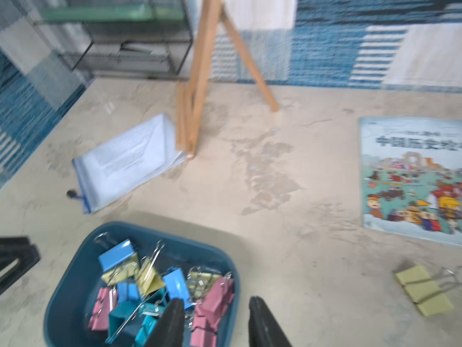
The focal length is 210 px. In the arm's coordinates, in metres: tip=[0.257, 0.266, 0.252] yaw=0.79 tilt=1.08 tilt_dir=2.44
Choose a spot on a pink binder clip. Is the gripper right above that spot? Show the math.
Pink binder clip: at (98, 317)
Where the gripper would land: (244, 339)
Gap right in the picture ~ -0.206 m
Gap up in the picture ~ 0.023 m
Picture right, in the arm's axes = (cos(yaw), sin(yaw)) = (cos(0.79), sin(0.79)) = (0.704, 0.710)
Picture up, in the arm's axes = (-sin(yaw), cos(yaw)) = (-0.710, 0.704)
Move = gap right * picture right + gap up * picture up = -0.206 * (0.704, 0.710) + 0.023 * (-0.710, 0.704) = (-0.161, -0.130) m
New position = tip + move = (0.257, 0.266) + (-0.161, -0.130) = (0.096, 0.136) m
Distance to move = sqrt((-0.161)**2 + (-0.130)**2) = 0.207 m
Lined up (within 0.02 m)? 0.207 >= 0.02, so no
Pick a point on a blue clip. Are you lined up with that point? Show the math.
Blue clip: at (121, 251)
Where the gripper would land: (244, 339)
Gap right in the picture ~ -0.185 m
Gap up in the picture ~ 0.108 m
Picture right, in the arm's axes = (cos(yaw), sin(yaw)) = (cos(0.79), sin(0.79)) = (0.704, 0.710)
Picture up, in the arm's axes = (-sin(yaw), cos(yaw)) = (-0.710, 0.704)
Move = gap right * picture right + gap up * picture up = -0.185 * (0.704, 0.710) + 0.108 * (-0.710, 0.704) = (-0.207, -0.055) m
New position = tip + move = (0.257, 0.266) + (-0.207, -0.055) = (0.050, 0.211) m
Distance to move = sqrt((-0.207)**2 + (-0.055)**2) = 0.214 m
Lined up (within 0.02 m)? 0.214 >= 0.02, so no
